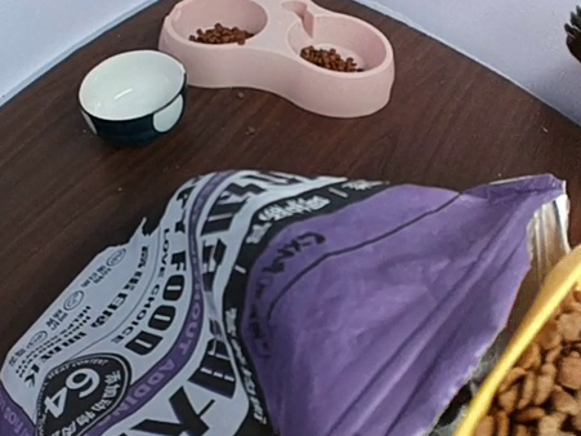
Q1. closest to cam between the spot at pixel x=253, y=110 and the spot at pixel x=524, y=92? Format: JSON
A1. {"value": "spot at pixel x=253, y=110"}

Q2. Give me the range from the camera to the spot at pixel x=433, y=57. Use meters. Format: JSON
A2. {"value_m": 0.588}

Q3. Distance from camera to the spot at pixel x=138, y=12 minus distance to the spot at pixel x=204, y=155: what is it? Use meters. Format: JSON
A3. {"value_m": 0.144}

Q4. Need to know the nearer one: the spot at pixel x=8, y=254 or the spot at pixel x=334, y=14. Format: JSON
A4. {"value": "spot at pixel x=8, y=254"}

